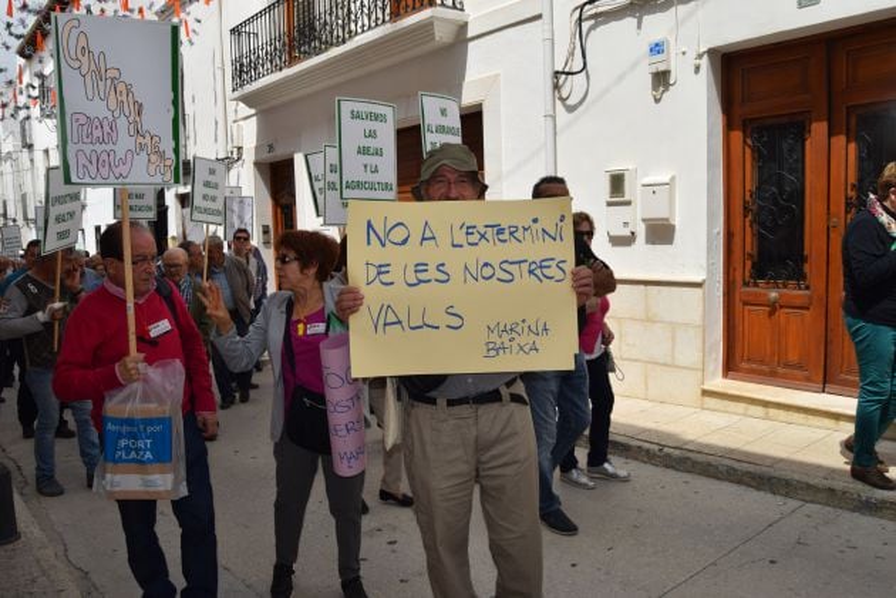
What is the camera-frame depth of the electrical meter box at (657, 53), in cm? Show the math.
Edge pixels: (659, 38), (659, 73)
Real span across the line of sight ≈ 29.0 cm
Span in the image = 73 - 38 = 35 px
Focal length ≈ 760 px
Distance = focal length × real span / span in the image = 760 × 29.0 / 35 = 629.7 cm
